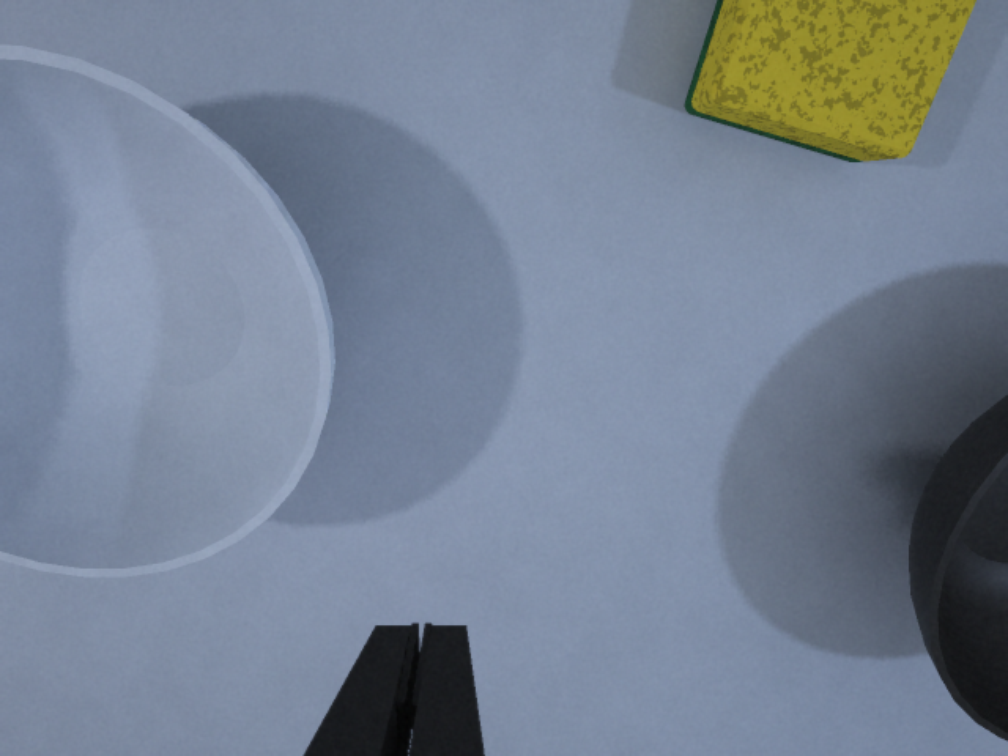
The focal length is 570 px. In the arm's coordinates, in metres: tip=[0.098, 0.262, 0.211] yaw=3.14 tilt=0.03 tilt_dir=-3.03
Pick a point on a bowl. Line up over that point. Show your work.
Bowl: at (144, 329)
Where the gripper would land: (456, 376)
Gap right in the picture ~ -0.112 m
Gap up in the picture ~ 0.018 m
Picture right, in the arm's axes = (cos(yaw), sin(yaw)) = (cos(3.14), sin(3.14)) = (-1.000, 0.002)
Picture up, in the arm's axes = (-sin(yaw), cos(yaw)) = (-0.002, -1.000)
Move = gap right * picture right + gap up * picture up = -0.112 * (-1.000, 0.002) + 0.018 * (-0.002, -1.000) = (0.112, -0.018) m
Target = tip + move = (0.098, 0.262) + (0.112, -0.018) = (0.210, 0.244) m
Distance to move = sqrt(0.112**2 + (-0.018)**2) = 0.113 m
Lined up to begin with (within 0.02 m)? 0.113 >= 0.02, so no
